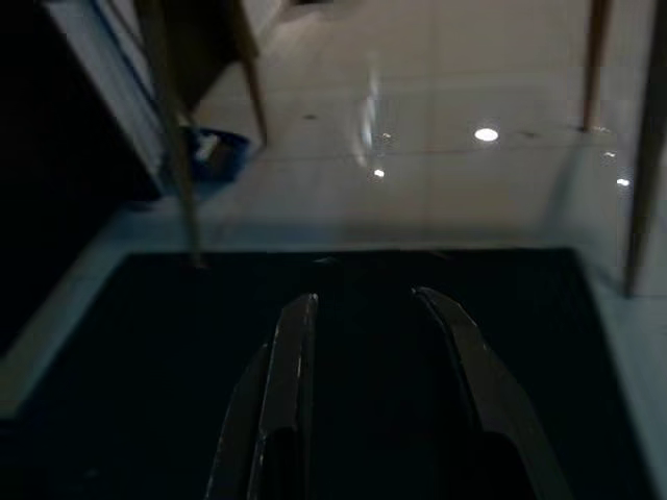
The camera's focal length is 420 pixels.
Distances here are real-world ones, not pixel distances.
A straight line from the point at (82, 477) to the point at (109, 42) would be 1132 mm long.
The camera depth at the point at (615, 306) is 875 mm.
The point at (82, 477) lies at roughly 855 mm from the camera.
